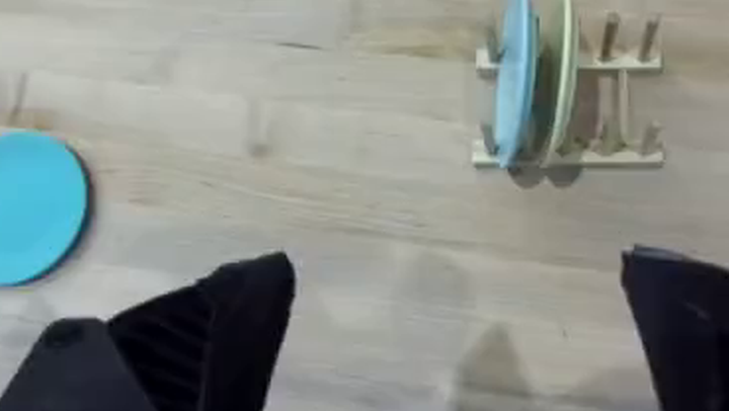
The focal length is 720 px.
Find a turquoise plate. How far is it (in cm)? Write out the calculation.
Location: (12, 210)
Endpoints: (15, 131), (15, 285)
Size in the image = 285 − 131 = 154 px
Physical size ≈ 11.7 cm
Distance from the camera = focal length × physical size / size in the image = 720 × 11.7 / 154 = 54.7 cm
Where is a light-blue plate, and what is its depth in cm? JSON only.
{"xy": [518, 66], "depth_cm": 41.4}
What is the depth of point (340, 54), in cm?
53.4
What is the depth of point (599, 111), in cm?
50.1
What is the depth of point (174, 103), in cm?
54.0
